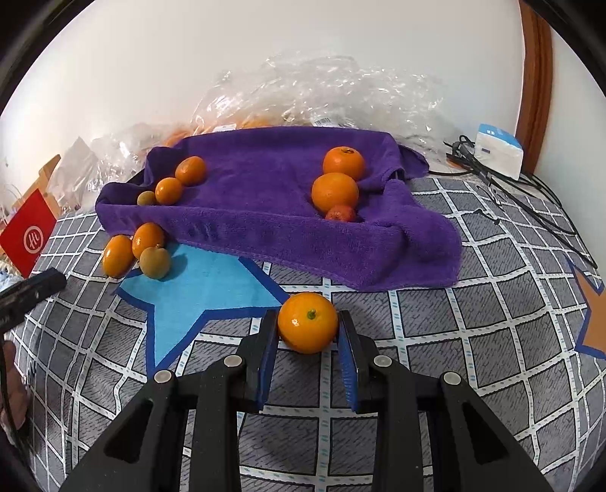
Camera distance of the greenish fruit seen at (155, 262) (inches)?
6.0 inches.

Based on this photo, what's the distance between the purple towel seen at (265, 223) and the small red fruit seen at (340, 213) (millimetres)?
54 millimetres.

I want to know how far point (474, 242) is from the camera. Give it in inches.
6.4 inches.

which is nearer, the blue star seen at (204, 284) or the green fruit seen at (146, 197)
The blue star.

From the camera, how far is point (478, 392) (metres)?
0.087 metres.

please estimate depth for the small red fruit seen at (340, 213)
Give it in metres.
0.164 metres.

